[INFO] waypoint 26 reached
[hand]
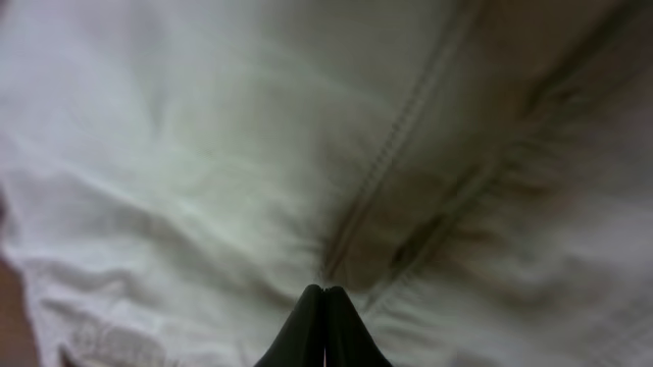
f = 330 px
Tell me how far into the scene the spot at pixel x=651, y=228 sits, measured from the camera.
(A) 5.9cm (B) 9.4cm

(B)

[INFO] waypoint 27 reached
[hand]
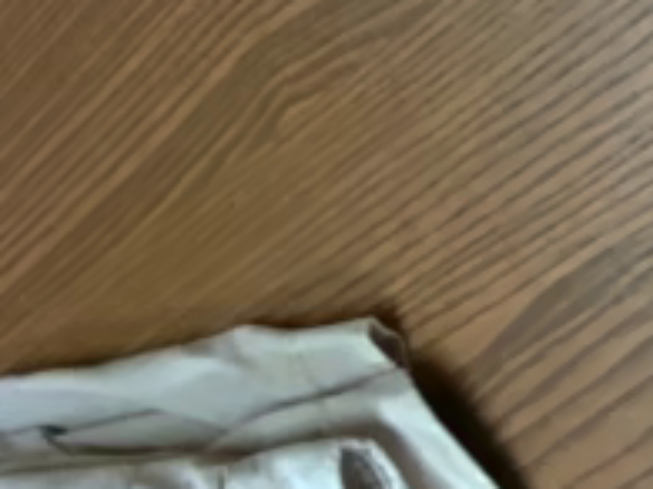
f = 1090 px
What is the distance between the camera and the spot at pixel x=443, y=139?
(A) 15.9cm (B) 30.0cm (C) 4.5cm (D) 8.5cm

(B)

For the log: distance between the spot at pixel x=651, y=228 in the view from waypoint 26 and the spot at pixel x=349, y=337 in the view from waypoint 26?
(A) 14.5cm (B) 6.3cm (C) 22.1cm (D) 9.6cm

(D)

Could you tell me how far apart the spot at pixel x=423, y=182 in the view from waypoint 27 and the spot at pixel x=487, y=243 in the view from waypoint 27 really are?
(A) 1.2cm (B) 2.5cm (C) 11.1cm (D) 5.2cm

(B)

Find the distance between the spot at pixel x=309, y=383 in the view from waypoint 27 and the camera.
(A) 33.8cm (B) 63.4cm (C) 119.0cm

(A)

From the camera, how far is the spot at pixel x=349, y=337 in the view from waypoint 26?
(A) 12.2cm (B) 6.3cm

(B)

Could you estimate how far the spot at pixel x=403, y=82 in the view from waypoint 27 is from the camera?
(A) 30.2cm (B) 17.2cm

(A)

